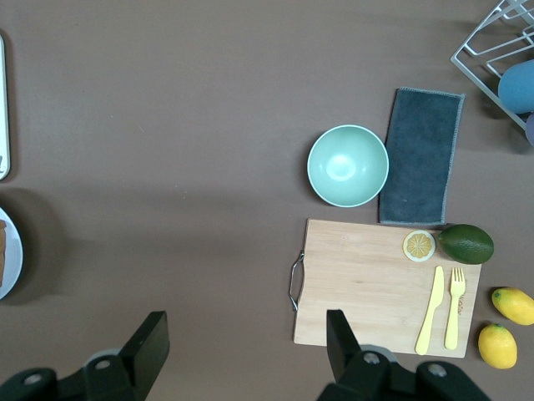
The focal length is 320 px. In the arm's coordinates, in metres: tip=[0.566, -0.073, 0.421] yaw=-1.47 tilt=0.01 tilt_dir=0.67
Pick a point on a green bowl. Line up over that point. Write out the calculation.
Green bowl: pixel (347, 159)
Going straight down, the gripper lands at: (262, 210)
Error right in the image ~ 0.150 m
Error up in the image ~ 0.090 m
Image right, in the arm's axes = (cos(yaw), sin(yaw)) = (cos(-1.47), sin(-1.47)) = (0.101, -0.995)
Image up, in the arm's axes = (-sin(yaw), cos(yaw)) = (0.995, 0.101)
Move = error right * image right + error up * image up = 0.150 * (0.101, -0.995) + 0.090 * (0.995, 0.101) = (0.105, -0.140) m
Goal = tip + move = (0.566, -0.073) + (0.105, -0.140) = (0.671, -0.213) m
Length of the move = sqrt(0.105**2 + (-0.140)**2) = 0.175 m
Lined up before moving (within 0.02 m)? 0.175 >= 0.02, so no
